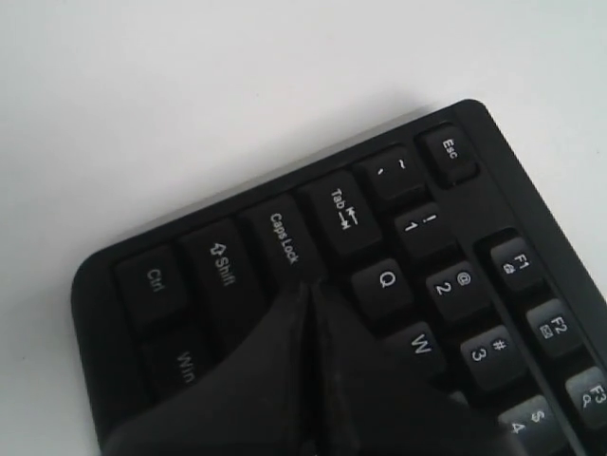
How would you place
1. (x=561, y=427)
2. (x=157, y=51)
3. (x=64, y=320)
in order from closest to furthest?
(x=561, y=427)
(x=64, y=320)
(x=157, y=51)

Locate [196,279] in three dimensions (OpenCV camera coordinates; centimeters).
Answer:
(-3.0, 2.0, 13.0)

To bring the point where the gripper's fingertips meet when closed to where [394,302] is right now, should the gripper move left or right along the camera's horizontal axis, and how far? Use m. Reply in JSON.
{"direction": "right", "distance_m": 0.023}

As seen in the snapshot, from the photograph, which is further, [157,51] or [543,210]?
[157,51]

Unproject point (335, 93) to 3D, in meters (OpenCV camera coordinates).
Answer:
(0.012, -0.042, 0.170)

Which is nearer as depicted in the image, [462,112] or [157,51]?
[462,112]

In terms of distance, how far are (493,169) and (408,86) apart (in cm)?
4.9

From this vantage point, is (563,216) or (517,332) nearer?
(517,332)

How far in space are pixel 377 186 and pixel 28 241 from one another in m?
0.110

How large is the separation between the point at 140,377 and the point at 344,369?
0.241ft

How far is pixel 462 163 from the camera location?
0.140 metres

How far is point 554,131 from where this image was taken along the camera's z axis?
0.170m

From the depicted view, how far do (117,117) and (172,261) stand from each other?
6.2 cm

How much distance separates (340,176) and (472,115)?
4.8cm

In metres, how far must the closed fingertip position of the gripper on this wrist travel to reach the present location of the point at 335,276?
0.020

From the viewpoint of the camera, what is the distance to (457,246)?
0.134m

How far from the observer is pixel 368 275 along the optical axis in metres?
0.130

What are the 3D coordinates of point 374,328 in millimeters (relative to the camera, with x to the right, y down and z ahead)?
(19, 32, 127)

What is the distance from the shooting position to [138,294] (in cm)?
12.9

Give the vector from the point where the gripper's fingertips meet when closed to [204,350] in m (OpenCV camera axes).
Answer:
(-0.028, 0.004, 0.004)

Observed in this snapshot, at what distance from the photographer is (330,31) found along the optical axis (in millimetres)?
178

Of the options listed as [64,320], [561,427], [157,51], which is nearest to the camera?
[561,427]

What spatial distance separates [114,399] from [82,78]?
0.109 metres

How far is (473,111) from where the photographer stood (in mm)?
149

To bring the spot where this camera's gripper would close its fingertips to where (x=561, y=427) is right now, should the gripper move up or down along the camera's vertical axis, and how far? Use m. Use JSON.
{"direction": "down", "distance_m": 0.022}

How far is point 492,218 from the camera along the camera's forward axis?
0.137 metres

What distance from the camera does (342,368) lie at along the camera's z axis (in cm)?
7.4
